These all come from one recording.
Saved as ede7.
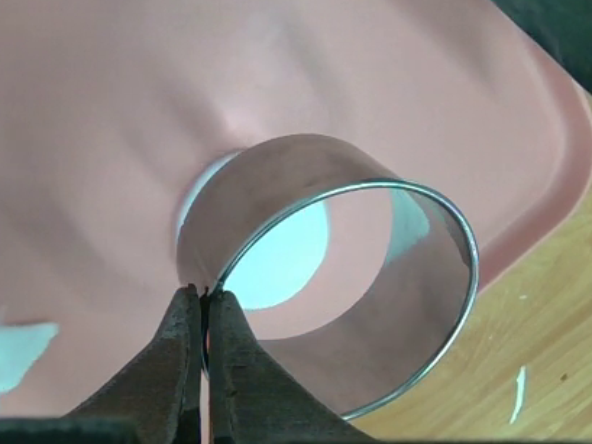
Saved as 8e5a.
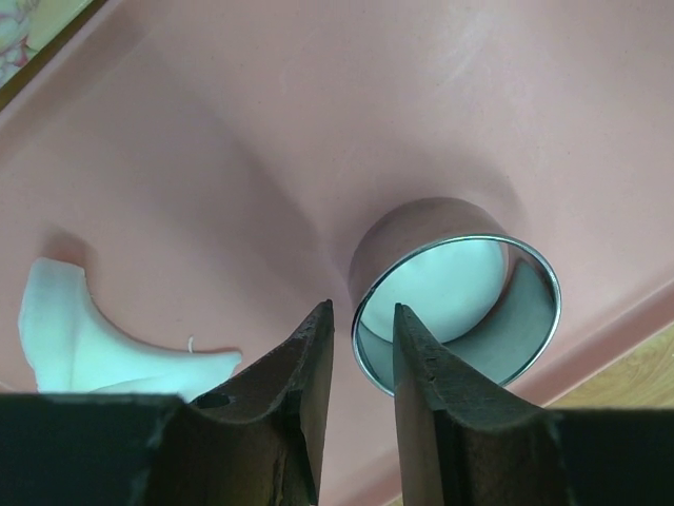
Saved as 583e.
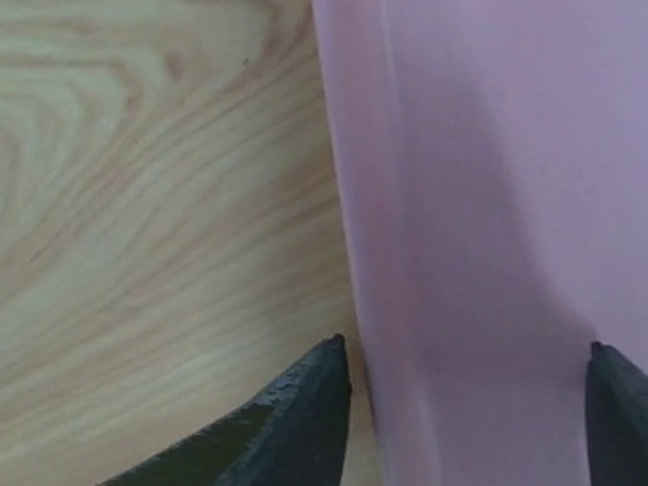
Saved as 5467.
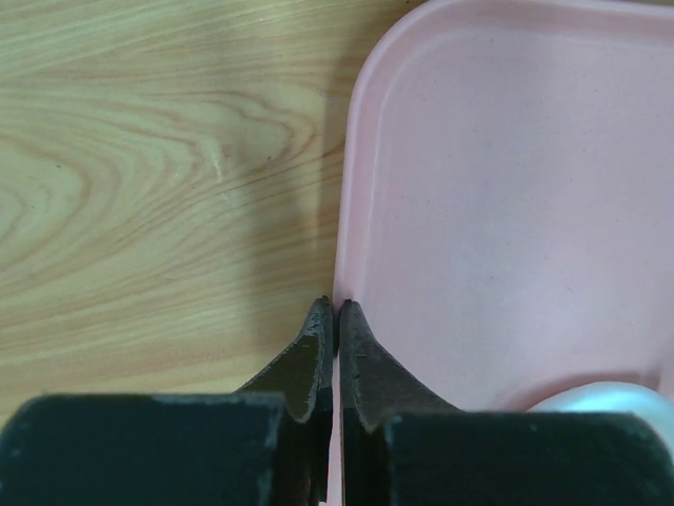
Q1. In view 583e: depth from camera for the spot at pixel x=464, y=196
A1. 143 mm.

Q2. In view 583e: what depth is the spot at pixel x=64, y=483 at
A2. 178 mm.

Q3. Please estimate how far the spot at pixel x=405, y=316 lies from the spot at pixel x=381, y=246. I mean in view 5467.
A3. 27 mm.

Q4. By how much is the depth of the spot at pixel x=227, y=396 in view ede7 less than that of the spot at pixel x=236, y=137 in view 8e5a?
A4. 67 mm.

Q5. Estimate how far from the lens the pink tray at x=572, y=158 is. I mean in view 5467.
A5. 138 mm.

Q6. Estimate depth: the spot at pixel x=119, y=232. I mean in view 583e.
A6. 160 mm.

